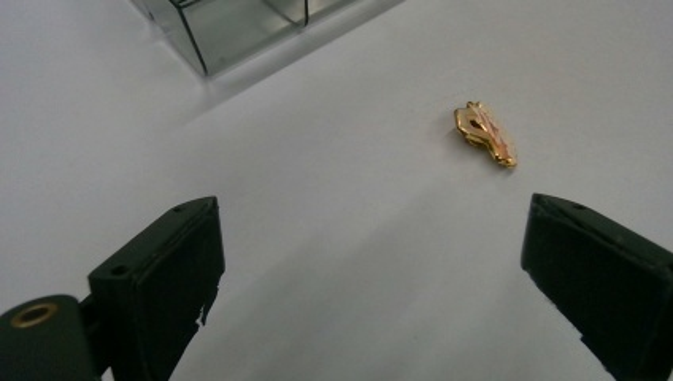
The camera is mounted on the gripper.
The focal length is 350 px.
Q: How far away from the viewer does the tiny brass-coloured pin seen at x=478, y=126 sit in centimeters? A rough figure will do. Leave out the unit.
A: 16
Q: What is the longest dimension of the tiny brass-coloured pin seen at x=478, y=126 in centimeters? A rough figure will do. Leave out the unit.
A: 3
